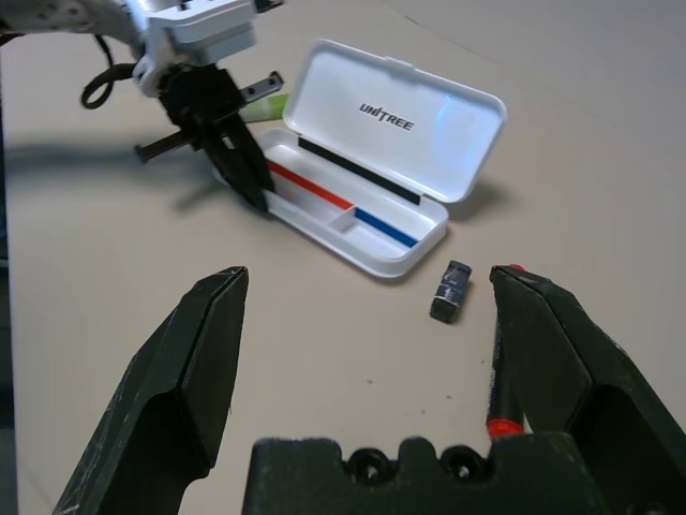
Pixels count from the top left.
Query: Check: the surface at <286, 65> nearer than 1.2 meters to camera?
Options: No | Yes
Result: Yes
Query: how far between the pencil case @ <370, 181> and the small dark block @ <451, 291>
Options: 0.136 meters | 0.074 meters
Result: 0.136 meters
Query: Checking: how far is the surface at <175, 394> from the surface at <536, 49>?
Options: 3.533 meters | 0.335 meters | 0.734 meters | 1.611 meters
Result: 0.734 meters
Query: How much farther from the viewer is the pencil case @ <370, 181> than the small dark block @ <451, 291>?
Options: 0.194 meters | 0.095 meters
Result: 0.095 meters
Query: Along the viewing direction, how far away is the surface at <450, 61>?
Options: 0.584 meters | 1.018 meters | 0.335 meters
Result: 0.584 meters
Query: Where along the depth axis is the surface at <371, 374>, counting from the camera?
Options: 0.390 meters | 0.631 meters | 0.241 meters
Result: 0.241 meters
